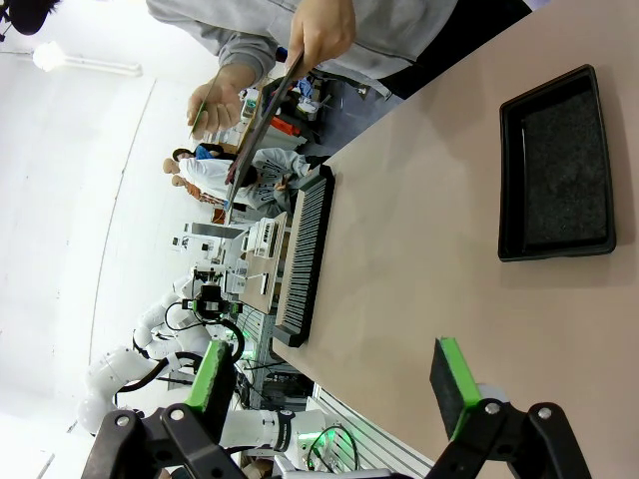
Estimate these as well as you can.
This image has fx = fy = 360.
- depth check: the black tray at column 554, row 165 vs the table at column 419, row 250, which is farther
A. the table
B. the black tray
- A
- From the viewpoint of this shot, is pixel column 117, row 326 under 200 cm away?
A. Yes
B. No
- B
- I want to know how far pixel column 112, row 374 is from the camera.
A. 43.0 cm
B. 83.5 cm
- B
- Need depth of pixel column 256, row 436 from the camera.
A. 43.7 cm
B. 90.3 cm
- B
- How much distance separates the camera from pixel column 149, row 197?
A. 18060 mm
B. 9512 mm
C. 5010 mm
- C
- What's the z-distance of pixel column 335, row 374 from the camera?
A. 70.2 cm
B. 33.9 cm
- A
